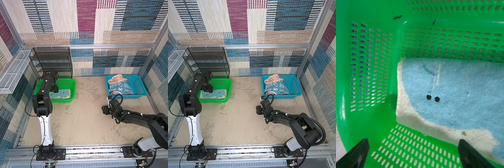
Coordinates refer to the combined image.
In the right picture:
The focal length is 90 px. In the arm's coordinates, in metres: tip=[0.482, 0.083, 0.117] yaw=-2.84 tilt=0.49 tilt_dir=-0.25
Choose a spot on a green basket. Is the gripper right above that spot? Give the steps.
Green basket: pixel (371, 119)
Going straight down, the gripper lands at: (430, 104)
Error right in the picture ≈ -0.105 m
Error up in the picture ≈ -0.035 m
Picture right, in the arm's axes = (cos(yaw), sin(yaw)) = (cos(-2.84), sin(-2.84)) = (-0.955, -0.297)
Picture up, in the arm's axes = (-sin(yaw), cos(yaw)) = (0.297, -0.955)
Move = error right × picture right + error up × picture up = -0.105 × (-0.955, -0.297) + (-0.035) × (0.297, -0.955) = (0.090, 0.065) m
Target = tip + move = (0.482, 0.083) + (0.090, 0.065) = (0.572, 0.148) m
Distance to move = √(0.090² + 0.065²) = 0.111 m
Lined up (within 0.02 m)? 0.111 ≥ 0.02, so no
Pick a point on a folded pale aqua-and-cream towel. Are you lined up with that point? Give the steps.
Folded pale aqua-and-cream towel: pixel (473, 94)
Going straight down, the gripper lands at: (430, 104)
Error right in the picture ≈ 0.060 m
Error up in the picture ≈ 0.025 m
Picture right, in the arm's axes = (cos(yaw), sin(yaw)) = (cos(-2.84), sin(-2.84)) = (-0.955, -0.297)
Picture up, in the arm's axes = (-sin(yaw), cos(yaw)) = (0.297, -0.955)
Move = error right × picture right + error up × picture up = 0.060 × (-0.955, -0.297) + 0.025 × (0.297, -0.955) = (-0.050, -0.042) m
Target = tip + move = (0.482, 0.083) + (-0.050, -0.042) = (0.432, 0.041) m
Distance to move = √((-0.050)² + (-0.042)²) = 0.065 m
Lined up (within 0.02 m)? 0.065 ≥ 0.02, so no
